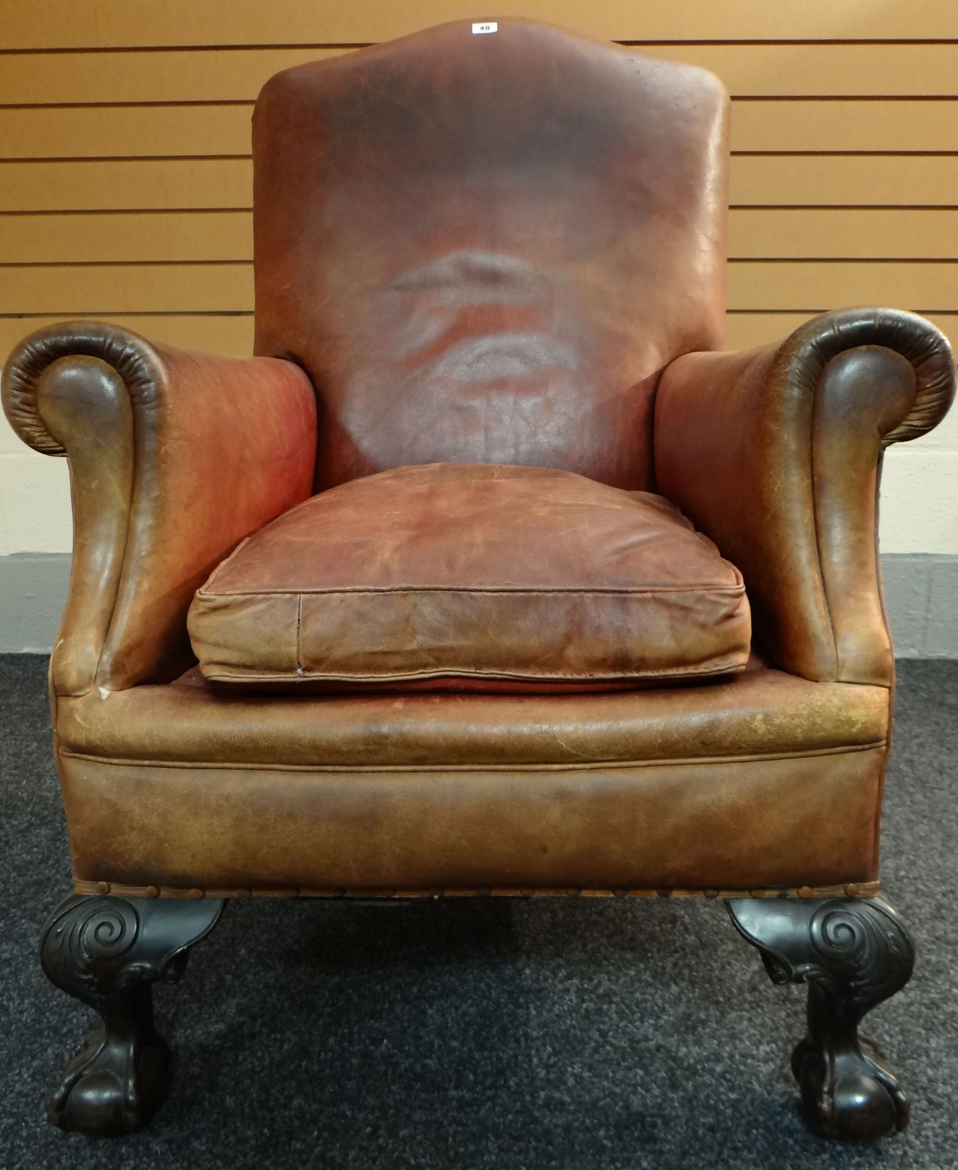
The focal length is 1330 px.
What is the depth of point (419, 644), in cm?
112.2
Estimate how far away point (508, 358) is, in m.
1.692
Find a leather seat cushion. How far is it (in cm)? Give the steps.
Pixel: (470, 590)
Edges: (194, 599), (742, 585)
Size in the image = √((742 - 194)² + (599 - 585)²) = 548 px
Actual size ≈ 46.6 cm
Distance from the camera = focal length × actual size / size in the image = 1330 × 46.6 / 548 = 113.1 cm
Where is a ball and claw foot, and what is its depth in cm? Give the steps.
Pixel: (838, 1003)
Edges: (814, 900), (868, 1138)
Size in the image = √((868 - 814)² + (1138 - 900)²) = 244 px
Actual size ≈ 21.3 cm
Distance from the camera = focal length × actual size / size in the image = 1330 × 21.3 / 244 = 116.1 cm
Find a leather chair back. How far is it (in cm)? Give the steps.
Pixel: (488, 245)
Edges: (256, 280), (723, 210)
Size in the image = √((723 - 256)² + (280 - 210)²) = 472 px
Actual size ≈ 60.6 cm
Distance from the camera = focal length × actual size / size in the image = 1330 × 60.6 / 472 = 170.8 cm
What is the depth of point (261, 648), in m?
1.119
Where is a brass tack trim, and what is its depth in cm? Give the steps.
Pixel: (524, 889)
Edges: (74, 889), (875, 889)
Size in the image = 875 - 74 = 801 px
Actual size ≈ 69.4 cm
Distance from the camera = focal length × actual size / size in the image = 1330 × 69.4 / 801 = 115.2 cm
